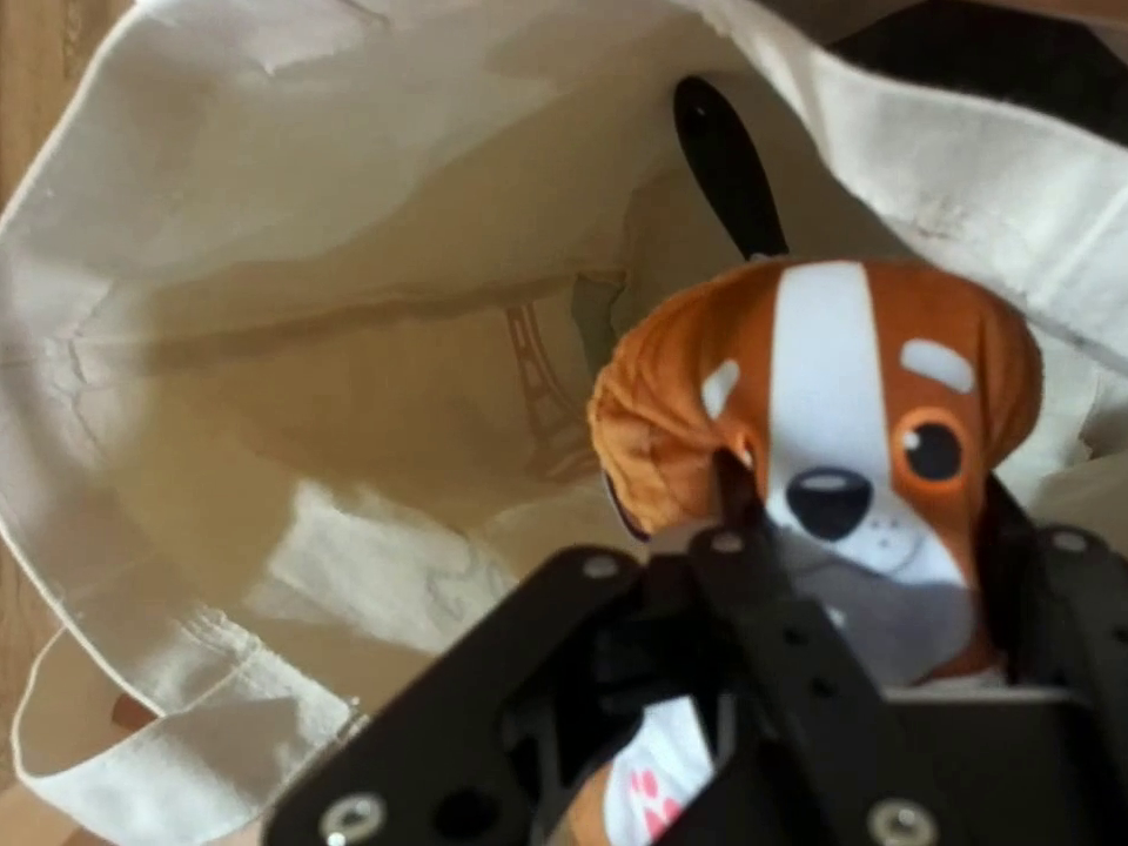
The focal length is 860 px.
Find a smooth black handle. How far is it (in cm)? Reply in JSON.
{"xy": [729, 172], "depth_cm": 34.8}
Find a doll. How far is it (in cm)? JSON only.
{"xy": [830, 389], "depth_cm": 14.6}
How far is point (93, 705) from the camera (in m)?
0.216
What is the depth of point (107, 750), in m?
0.179
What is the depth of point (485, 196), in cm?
29.0
